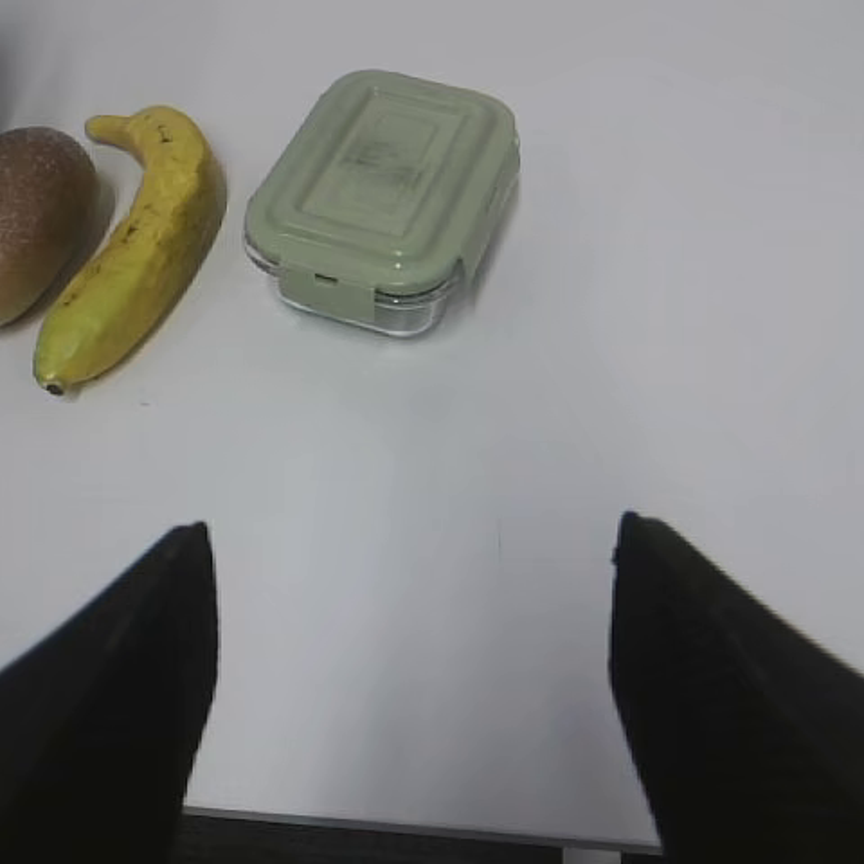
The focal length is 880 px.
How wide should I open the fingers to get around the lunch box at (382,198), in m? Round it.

0.11m

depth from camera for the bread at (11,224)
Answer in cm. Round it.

40cm

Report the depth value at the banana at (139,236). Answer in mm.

420mm

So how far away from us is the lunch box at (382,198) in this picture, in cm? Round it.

41cm

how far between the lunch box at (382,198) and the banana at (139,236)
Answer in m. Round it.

0.12m

